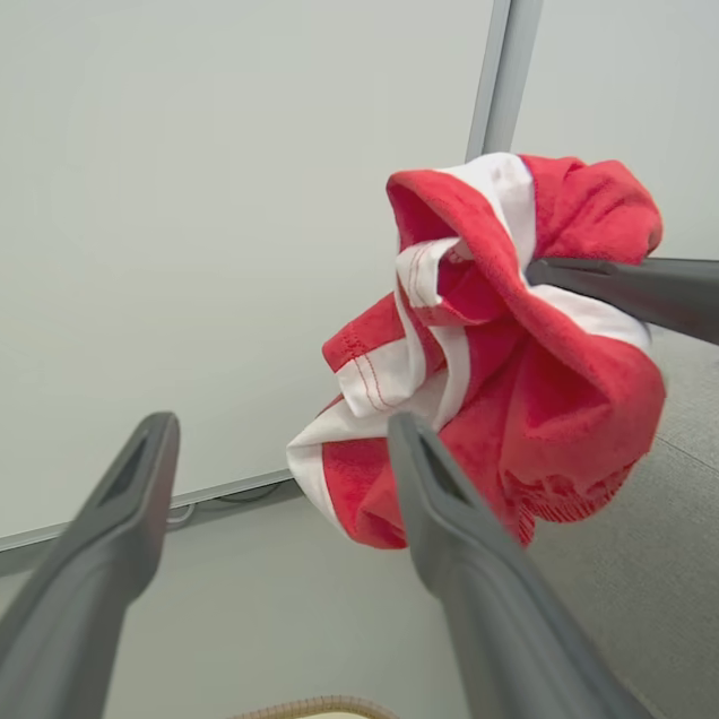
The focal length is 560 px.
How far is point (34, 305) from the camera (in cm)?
56.5
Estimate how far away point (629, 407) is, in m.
0.149
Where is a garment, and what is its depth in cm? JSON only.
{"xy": [514, 360], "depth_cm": 18.2}
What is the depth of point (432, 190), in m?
0.171
